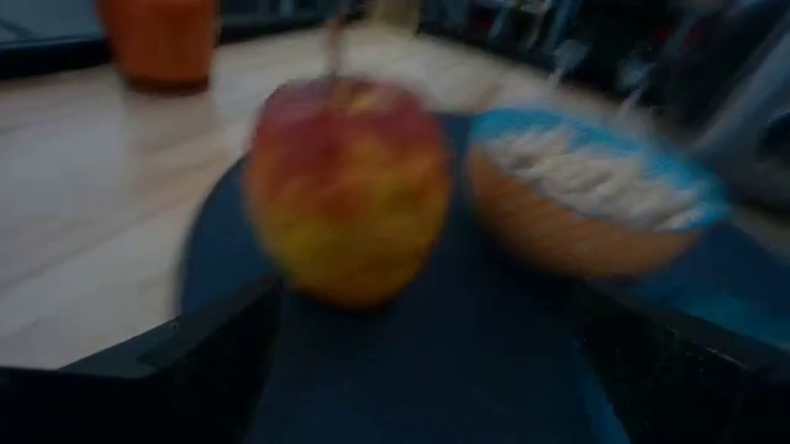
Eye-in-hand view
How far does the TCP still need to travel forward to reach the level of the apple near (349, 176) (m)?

0.02 metres.

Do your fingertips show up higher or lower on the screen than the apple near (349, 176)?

In the photo, the fingertips appear lower than the apple near (349, 176).

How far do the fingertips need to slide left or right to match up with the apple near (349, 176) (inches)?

1 inch left.

